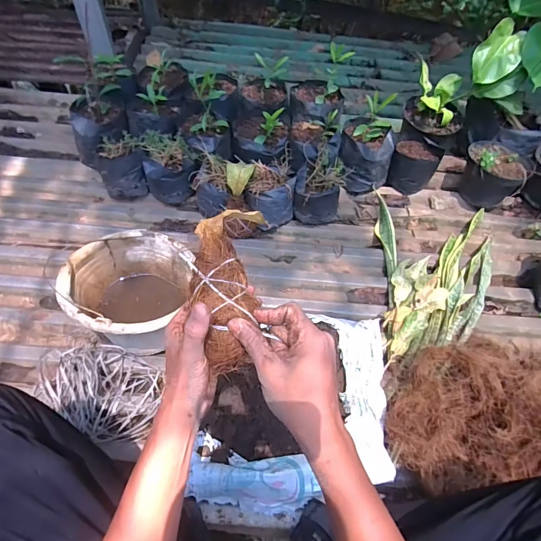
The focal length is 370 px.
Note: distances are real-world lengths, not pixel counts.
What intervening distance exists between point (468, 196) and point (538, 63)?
339 millimetres

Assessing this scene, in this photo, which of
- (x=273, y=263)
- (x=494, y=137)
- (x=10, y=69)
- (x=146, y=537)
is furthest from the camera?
(x=10, y=69)

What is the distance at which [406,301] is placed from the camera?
82.8 cm

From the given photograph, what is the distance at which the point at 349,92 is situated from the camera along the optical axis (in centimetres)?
133.2

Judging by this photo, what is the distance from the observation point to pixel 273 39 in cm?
160.3

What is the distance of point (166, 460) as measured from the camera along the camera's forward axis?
0.341m

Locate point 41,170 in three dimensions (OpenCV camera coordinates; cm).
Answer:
(-65.1, -28.3, 105.3)

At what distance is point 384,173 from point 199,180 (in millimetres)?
505

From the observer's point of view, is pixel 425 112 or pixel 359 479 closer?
pixel 359 479

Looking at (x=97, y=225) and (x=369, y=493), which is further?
(x=97, y=225)

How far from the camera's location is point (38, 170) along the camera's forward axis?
3.451 ft

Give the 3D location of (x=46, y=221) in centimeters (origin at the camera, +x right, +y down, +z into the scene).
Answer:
(-57.6, -12.5, 95.1)

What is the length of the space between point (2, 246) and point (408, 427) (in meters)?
0.976

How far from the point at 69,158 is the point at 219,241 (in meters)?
0.945

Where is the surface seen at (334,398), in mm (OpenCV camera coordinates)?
(58, 116, 334)

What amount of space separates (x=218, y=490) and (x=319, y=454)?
348 millimetres

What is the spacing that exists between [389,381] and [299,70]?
1.218 meters

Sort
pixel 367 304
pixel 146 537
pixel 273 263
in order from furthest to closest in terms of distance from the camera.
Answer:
pixel 273 263 → pixel 367 304 → pixel 146 537

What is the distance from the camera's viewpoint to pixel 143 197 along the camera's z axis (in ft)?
3.313

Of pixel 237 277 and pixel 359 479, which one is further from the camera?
pixel 237 277

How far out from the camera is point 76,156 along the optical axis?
1.102 meters

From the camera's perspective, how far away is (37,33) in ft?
4.820

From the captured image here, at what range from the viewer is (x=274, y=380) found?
1.091 feet
